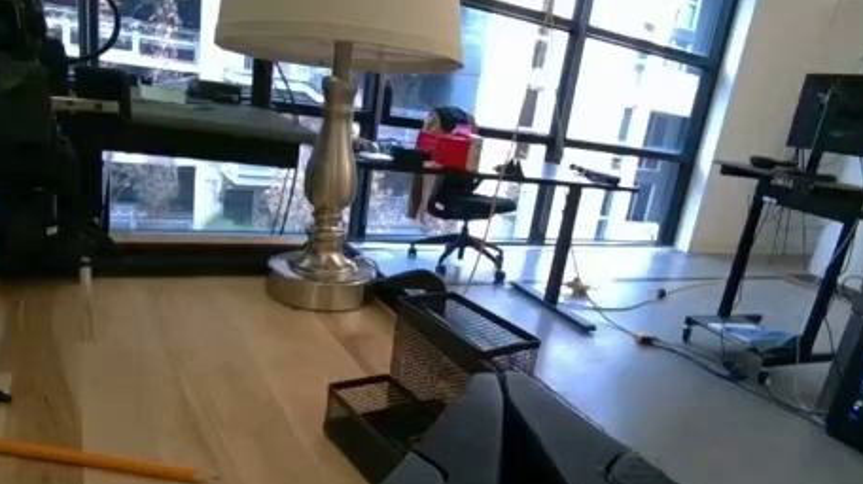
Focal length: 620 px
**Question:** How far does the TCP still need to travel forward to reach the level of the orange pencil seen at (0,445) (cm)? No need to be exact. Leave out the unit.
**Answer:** 22

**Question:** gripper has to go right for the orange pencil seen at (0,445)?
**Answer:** no

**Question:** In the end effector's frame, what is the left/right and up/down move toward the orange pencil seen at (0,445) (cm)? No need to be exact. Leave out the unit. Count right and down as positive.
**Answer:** -28, 16

